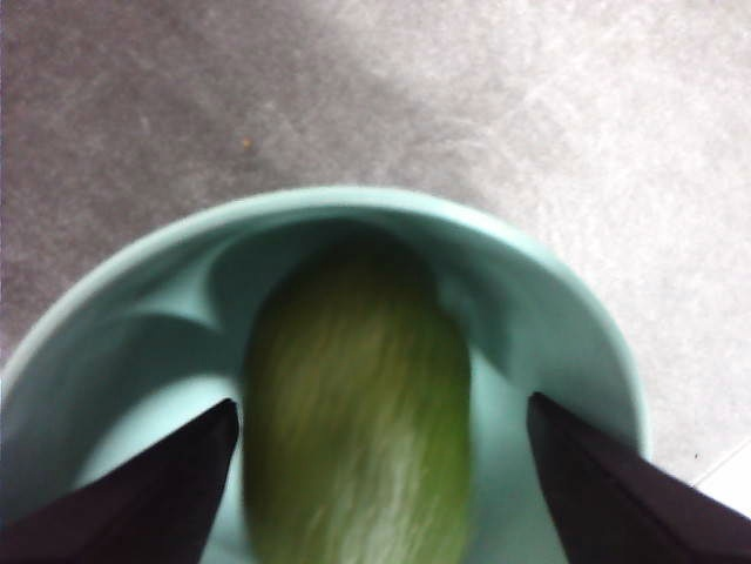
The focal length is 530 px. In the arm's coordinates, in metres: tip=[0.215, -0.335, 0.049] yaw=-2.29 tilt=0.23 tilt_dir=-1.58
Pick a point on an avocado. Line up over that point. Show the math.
Avocado: at (358, 411)
Going straight down, the gripper lands at: (388, 410)
Error right in the image ≈ -0.009 m
Error up in the image ≈ 0.012 m
Image right, in the arm's axes = (cos(yaw), sin(yaw)) = (cos(-2.29), sin(-2.29)) = (-0.659, -0.752)
Image up, in the arm's axes = (-sin(yaw), cos(yaw)) = (0.752, -0.659)
Move = error right · image right + error up · image up = -0.009 · (-0.659, -0.752) + 0.012 · (0.752, -0.659) = (0.015, -0.001) m
Goal = tip + move = (0.215, -0.335) + (0.015, -0.001) = (0.230, -0.336) m
Length of the move = √(0.015² + (-0.001)²) = 0.015 m
Lined up before moving (within 0.02 m)? 0.015 < 0.02, so yes
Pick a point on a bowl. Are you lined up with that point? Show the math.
Bowl: at (528, 283)
Going straight down, the gripper lands at: (388, 410)
Error right in the image ≈ 0.034 m
Error up in the image ≈ 0.028 m
Image right, in the arm's axes = (cos(yaw), sin(yaw)) = (cos(-2.29), sin(-2.29)) = (-0.659, -0.752)
Image up, in the arm's axes = (-sin(yaw), cos(yaw)) = (0.752, -0.659)
Move = error right · image right + error up · image up = 0.034 · (-0.659, -0.752) + 0.028 · (0.752, -0.659) = (-0.001, -0.044) m
Goal = tip + move = (0.215, -0.335) + (-0.001, -0.044) = (0.214, -0.379) m
Length of the move = √((-0.001)² + (-0.044)²) = 0.044 m
Lined up (within 0.02 m)? 0.044 ≥ 0.02, so no
